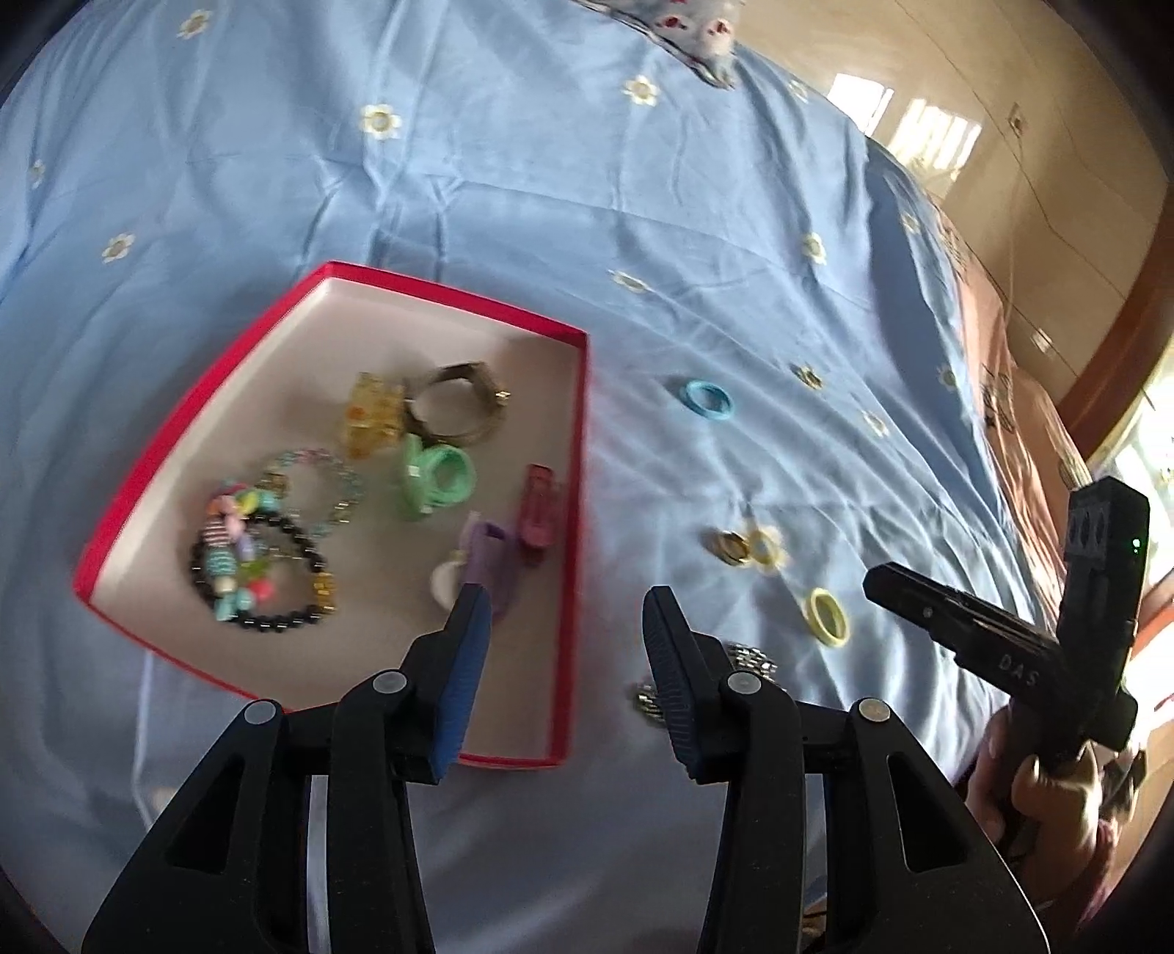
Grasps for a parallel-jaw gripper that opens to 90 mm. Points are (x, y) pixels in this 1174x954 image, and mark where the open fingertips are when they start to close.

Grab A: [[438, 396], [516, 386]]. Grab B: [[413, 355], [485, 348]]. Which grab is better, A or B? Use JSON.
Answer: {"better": "A", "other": "misses"}

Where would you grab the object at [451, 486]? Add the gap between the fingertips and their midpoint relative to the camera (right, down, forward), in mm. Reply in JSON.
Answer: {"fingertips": [[446, 420], [525, 407]], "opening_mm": 51, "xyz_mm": [-46, -40, 259]}

